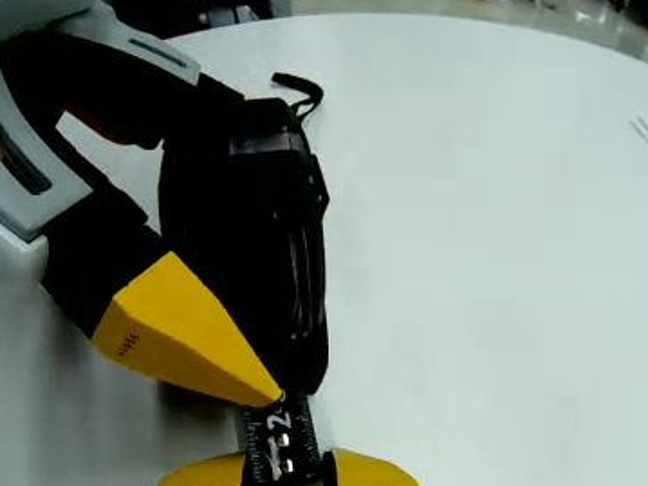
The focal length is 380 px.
Input: How far apart are the case at <251, 228> and the blade at <280, 436> in real space, point to point in cm?
Output: Around 6.4 centimetres.
Input: Along the viewing direction, how far away is the case at <251, 228> in cm?
Output: Around 9.9 centimetres.
Input: Using depth, how far is the surface at <333, 443> from the surface at <558, 161> in cm?
Output: Around 24.5 centimetres.
